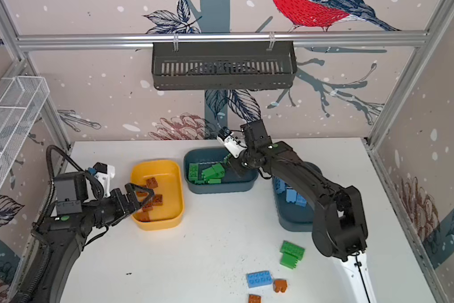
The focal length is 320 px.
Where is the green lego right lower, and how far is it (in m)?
(288, 260), 0.926 m
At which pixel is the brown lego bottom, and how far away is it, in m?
(254, 301), 0.840 m
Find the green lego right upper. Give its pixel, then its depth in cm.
(291, 249), 94.2 cm
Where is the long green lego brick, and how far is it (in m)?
(193, 167), 1.144 m
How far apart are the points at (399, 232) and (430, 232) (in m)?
0.081
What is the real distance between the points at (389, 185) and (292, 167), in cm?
65.3
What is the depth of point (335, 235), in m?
0.640
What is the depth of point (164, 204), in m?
1.060
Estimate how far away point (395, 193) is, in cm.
115.3
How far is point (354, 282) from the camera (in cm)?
64.5
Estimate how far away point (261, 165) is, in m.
0.808
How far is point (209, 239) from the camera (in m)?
0.979
